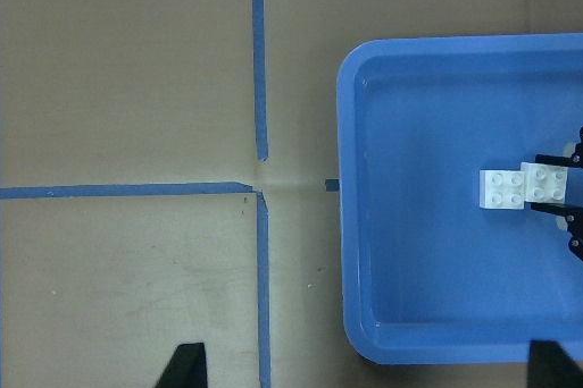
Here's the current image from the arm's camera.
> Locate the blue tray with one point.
(416, 260)
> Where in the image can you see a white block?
(546, 182)
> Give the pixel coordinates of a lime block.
Lime block not visible.
